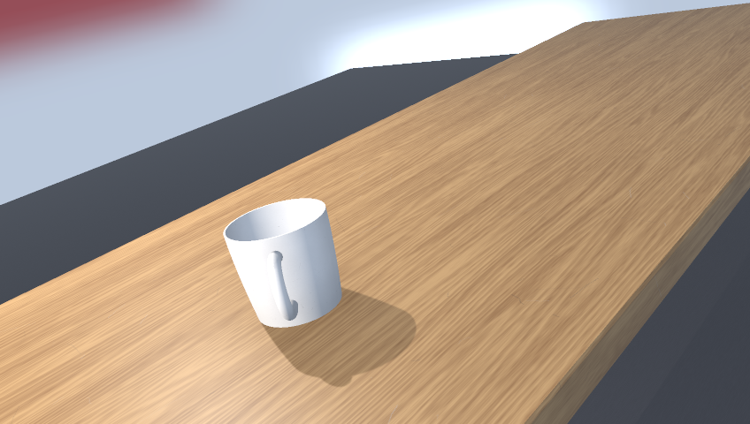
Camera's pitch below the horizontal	20°
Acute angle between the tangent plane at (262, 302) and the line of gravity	6°
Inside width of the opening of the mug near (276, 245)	0.079 m
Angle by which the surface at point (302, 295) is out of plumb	5°
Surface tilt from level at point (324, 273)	85°
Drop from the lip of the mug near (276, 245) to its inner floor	0.073 m
